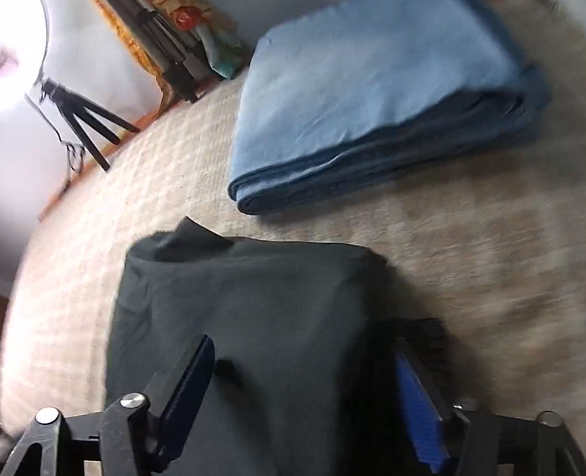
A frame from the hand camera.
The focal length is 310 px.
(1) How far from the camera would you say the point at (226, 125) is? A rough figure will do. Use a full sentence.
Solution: Looking through the camera, the point at (226, 125) is about 33 cm away.
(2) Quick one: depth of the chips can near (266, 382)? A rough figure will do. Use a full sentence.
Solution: The camera can't see the chips can from here.
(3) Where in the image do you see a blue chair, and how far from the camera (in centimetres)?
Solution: I can't tell, because I don't see any blue chair.
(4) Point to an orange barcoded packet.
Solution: No orange barcoded packet in view, so I can't say.
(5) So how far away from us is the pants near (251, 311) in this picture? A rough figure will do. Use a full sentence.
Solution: The pants near (251, 311) sits 15 cm from the camera.
